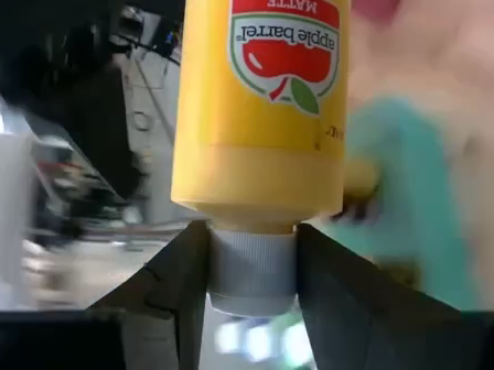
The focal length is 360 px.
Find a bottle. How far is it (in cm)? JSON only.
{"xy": [261, 111], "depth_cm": 8.6}
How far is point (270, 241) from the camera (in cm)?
9.4
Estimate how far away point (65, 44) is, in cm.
18.6
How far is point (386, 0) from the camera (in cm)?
40.3
